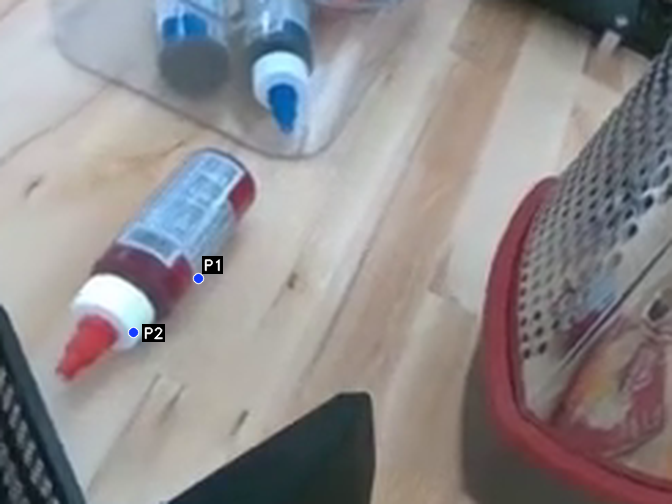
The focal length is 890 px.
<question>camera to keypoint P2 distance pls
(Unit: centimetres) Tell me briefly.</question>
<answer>Keypoint P2 sits about 35.4 cm away.</answer>
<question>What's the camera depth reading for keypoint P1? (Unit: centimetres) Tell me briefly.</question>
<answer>Estimated at 40.3 cm.</answer>
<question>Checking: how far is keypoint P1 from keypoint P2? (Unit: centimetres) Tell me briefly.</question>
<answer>My estimate is 5.5 cm.</answer>
